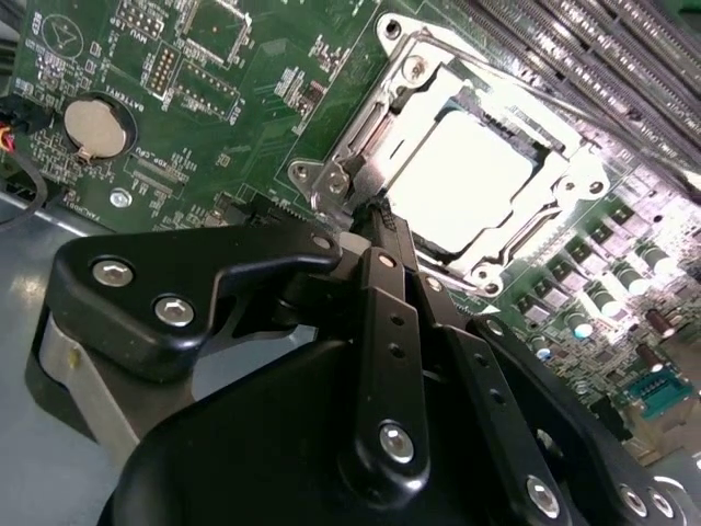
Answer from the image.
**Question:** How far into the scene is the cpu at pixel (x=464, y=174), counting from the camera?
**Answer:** It's roughly 151 millimeters from the lens.

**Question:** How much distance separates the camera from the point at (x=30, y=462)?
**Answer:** Close to 233 millimeters.

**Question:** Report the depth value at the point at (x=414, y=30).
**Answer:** Estimated at 133 millimeters.

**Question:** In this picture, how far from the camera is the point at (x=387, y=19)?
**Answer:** I'd estimate 131 millimeters.

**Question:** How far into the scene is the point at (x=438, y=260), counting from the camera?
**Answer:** Roughly 174 millimeters.

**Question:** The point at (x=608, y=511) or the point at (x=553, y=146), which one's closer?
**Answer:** That's the point at (x=608, y=511).

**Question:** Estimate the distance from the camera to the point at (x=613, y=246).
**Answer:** Close to 168 millimeters.

